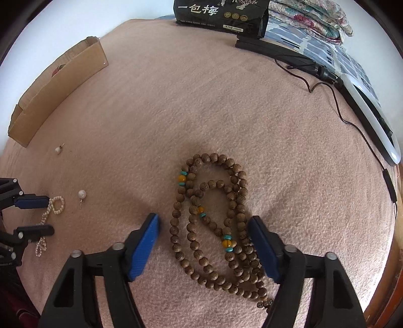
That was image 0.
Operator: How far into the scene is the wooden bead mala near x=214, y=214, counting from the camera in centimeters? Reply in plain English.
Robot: The range from the camera to the wooden bead mala near x=214, y=214 is 11.3 centimeters.
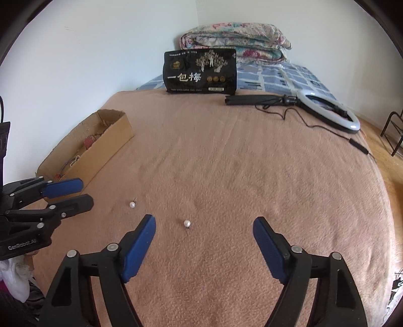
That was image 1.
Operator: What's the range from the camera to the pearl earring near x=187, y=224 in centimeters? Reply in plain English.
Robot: Along the camera's viewing axis, the pearl earring near x=187, y=224 is 18.9 centimeters out.
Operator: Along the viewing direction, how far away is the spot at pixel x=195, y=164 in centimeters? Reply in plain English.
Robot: From the lens, the spot at pixel x=195, y=164 is about 25.8 centimeters away.
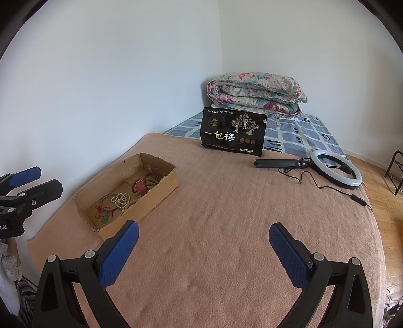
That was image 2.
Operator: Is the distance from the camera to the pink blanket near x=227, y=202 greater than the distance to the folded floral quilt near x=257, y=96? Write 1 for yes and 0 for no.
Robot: 0
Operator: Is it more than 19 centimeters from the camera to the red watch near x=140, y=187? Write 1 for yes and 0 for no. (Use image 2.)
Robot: 1
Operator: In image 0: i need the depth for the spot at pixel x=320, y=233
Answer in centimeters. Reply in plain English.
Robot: The spot at pixel x=320, y=233 lies at roughly 10.4 centimeters from the camera.
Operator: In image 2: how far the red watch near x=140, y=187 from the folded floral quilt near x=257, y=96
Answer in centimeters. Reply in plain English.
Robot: The estimated distance from the folded floral quilt near x=257, y=96 to the red watch near x=140, y=187 is 102.4 centimeters.
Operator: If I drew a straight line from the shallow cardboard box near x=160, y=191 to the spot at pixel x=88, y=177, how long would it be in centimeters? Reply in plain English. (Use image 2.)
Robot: The spot at pixel x=88, y=177 lies at a distance from the shallow cardboard box near x=160, y=191 of about 34.3 centimeters.
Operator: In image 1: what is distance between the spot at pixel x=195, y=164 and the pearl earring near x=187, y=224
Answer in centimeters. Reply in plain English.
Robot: The Euclidean distance from the spot at pixel x=195, y=164 to the pearl earring near x=187, y=224 measures 10.6 centimeters.
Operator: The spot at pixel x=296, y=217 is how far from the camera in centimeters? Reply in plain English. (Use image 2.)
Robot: The spot at pixel x=296, y=217 has a depth from the camera of 30.2 centimeters.
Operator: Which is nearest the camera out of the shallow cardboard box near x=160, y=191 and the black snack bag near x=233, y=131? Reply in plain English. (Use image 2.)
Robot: Between the shallow cardboard box near x=160, y=191 and the black snack bag near x=233, y=131, the one that comes first in depth is the shallow cardboard box.
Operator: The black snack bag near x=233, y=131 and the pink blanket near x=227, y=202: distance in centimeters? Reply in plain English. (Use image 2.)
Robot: Taking depth into account, the black snack bag near x=233, y=131 and the pink blanket near x=227, y=202 are 28.4 centimeters apart.
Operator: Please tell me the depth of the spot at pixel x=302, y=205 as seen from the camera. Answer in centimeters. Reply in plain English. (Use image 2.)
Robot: Seen from the camera, the spot at pixel x=302, y=205 lies at a depth of 33.4 centimeters.
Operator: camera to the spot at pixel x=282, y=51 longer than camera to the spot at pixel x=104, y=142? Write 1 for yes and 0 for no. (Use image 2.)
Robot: 1
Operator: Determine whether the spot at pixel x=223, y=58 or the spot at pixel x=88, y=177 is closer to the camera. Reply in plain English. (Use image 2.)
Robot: Comparing how far the spot at pixel x=223, y=58 and the spot at pixel x=88, y=177 are from the camera, the nearer is the spot at pixel x=88, y=177.
